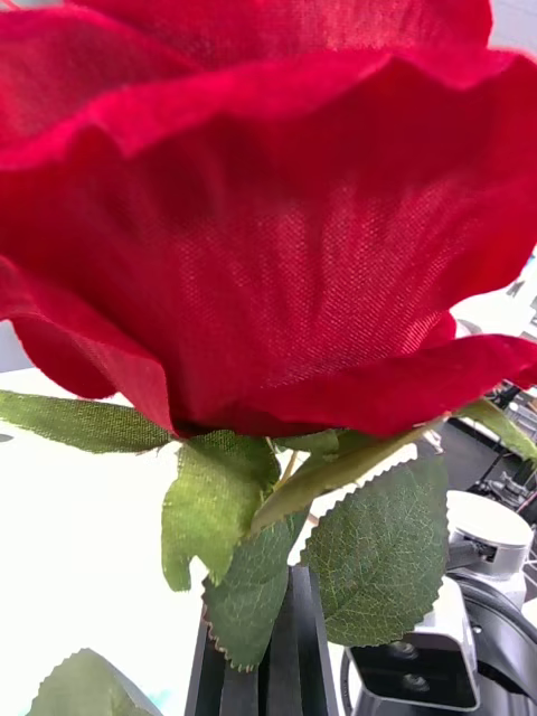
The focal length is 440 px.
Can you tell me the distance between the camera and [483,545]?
0.281 meters

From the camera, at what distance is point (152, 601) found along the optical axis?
1.373 feet

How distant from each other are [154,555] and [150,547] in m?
0.011

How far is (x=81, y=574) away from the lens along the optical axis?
407mm

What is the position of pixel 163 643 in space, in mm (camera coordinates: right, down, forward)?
(-91, 254, 386)

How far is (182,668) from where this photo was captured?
376mm

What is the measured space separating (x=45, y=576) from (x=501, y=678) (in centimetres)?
36.2

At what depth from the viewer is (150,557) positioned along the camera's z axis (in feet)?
1.518

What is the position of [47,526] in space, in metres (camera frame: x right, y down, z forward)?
(-0.218, 0.168, 0.434)

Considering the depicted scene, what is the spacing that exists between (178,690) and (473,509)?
11.02 inches

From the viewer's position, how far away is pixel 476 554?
0.925 feet

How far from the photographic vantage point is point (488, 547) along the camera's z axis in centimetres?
27.9

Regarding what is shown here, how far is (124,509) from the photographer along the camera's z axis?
506 millimetres

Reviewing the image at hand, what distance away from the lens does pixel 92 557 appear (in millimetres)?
428

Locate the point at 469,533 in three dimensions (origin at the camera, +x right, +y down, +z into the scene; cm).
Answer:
(13.4, 11.6, 28.7)
